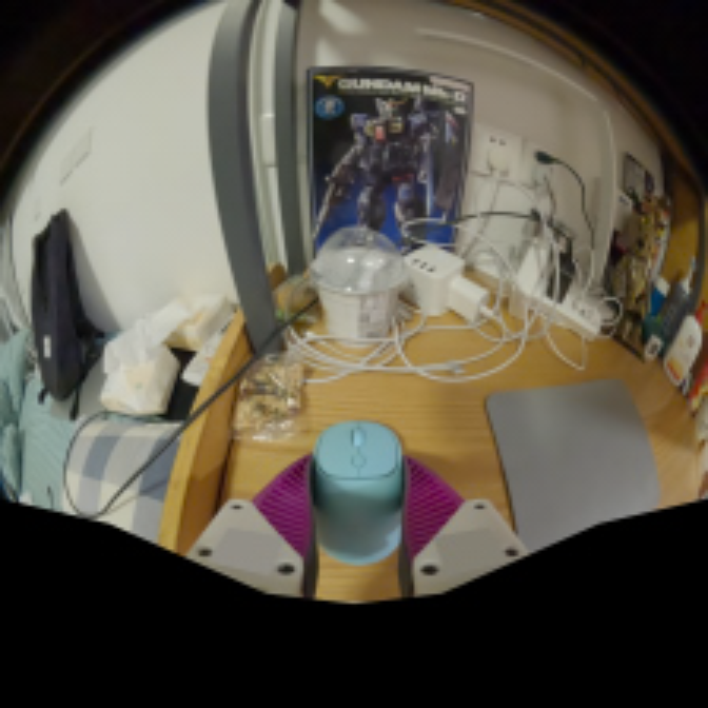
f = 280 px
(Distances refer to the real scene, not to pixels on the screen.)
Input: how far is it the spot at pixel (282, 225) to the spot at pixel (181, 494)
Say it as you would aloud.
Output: forty centimetres
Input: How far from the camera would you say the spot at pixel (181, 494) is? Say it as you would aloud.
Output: sixteen centimetres
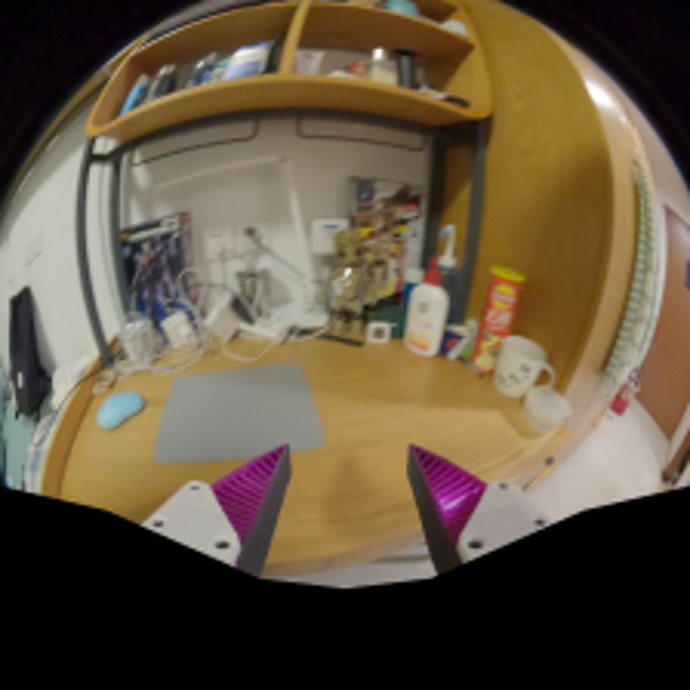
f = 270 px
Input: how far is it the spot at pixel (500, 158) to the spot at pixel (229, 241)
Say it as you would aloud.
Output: sixty-seven centimetres
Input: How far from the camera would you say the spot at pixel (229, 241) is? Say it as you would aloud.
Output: fifty-eight centimetres
